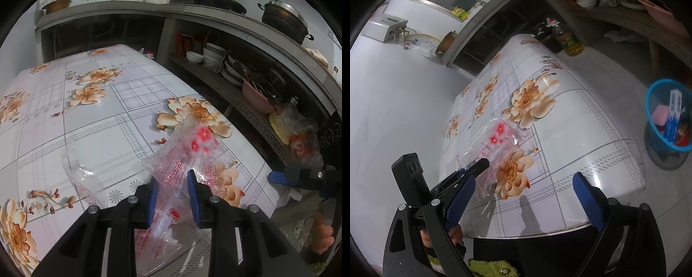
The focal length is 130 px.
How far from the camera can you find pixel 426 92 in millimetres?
632

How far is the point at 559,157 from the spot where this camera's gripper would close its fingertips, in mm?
42

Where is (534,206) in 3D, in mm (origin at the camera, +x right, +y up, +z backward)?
(10, -78, -140)

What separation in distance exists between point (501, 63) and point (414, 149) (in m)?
0.540

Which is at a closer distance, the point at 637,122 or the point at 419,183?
the point at 419,183

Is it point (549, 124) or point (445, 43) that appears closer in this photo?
point (549, 124)

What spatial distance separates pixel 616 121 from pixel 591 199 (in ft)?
0.341

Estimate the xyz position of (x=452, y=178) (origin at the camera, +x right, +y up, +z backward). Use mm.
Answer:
(-134, -71, -210)

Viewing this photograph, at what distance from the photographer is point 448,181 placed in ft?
0.667

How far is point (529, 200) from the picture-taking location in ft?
0.484

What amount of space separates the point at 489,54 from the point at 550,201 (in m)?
1.635

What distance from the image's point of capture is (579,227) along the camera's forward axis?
0.096 meters

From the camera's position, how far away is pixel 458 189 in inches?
3.22

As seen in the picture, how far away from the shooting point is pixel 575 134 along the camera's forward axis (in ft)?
0.445

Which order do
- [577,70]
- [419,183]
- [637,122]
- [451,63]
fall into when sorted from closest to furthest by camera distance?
[419,183]
[637,122]
[577,70]
[451,63]

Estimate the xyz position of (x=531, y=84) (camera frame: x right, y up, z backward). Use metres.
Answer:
(0.011, 0.102, -0.227)

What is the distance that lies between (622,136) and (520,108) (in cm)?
16.6

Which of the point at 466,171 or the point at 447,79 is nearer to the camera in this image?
the point at 466,171

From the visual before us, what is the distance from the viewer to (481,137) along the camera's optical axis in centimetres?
29.2

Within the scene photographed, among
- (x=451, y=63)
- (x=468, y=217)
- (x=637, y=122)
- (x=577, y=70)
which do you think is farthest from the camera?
(x=451, y=63)

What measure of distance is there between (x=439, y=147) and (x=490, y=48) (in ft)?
4.095

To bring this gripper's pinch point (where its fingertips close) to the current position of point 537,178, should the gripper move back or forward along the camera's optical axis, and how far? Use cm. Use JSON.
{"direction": "forward", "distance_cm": 2.3}

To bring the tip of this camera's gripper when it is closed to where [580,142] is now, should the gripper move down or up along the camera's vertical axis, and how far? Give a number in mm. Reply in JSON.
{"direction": "up", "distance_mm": 34}

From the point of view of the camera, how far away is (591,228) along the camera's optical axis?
9.5 cm

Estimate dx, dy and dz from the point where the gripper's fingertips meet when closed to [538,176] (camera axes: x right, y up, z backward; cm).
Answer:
(1.5, -0.6, -2.2)

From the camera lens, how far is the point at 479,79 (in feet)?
1.822

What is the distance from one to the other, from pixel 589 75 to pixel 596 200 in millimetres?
835
